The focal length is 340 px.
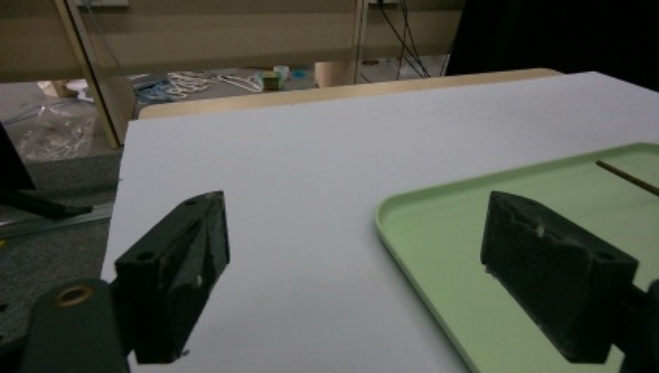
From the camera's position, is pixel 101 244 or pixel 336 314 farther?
pixel 101 244

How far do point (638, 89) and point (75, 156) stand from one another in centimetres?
183.8

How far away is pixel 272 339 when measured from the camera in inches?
8.02

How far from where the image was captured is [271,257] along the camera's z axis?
253 mm

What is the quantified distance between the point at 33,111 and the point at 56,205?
0.906 m

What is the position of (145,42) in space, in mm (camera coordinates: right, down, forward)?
(-761, -595, 1383)

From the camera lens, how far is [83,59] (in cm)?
132.5

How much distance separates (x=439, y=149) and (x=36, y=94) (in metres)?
2.287

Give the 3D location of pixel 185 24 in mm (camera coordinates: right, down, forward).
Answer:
(-598, -676, 1392)

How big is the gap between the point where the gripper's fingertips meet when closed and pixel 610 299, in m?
0.068

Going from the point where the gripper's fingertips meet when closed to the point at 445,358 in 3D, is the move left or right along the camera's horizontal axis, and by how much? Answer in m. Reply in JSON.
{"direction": "right", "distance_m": 0.059}

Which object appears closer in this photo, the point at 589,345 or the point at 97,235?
the point at 589,345

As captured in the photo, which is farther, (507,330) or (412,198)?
(412,198)

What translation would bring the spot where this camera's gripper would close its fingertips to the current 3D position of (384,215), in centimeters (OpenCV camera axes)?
(3.7, 1.7, 17.4)

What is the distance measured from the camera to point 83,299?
60 millimetres

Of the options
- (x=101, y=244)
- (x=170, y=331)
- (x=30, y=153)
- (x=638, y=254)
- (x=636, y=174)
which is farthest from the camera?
(x=30, y=153)

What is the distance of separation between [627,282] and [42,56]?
1.782 metres

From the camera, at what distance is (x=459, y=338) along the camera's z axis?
7.77 inches

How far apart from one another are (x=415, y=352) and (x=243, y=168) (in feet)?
0.743

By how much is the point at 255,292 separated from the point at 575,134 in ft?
1.427

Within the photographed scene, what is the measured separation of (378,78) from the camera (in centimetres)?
223.2

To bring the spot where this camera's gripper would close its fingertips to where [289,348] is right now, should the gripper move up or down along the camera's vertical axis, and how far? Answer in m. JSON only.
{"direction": "down", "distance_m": 0.089}

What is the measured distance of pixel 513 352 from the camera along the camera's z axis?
0.662ft

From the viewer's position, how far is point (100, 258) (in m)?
1.044

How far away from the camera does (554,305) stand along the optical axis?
0.076 metres

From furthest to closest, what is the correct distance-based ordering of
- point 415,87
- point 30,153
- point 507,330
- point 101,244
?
point 30,153, point 101,244, point 415,87, point 507,330

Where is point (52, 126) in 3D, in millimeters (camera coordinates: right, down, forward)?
(-1330, -289, 1603)
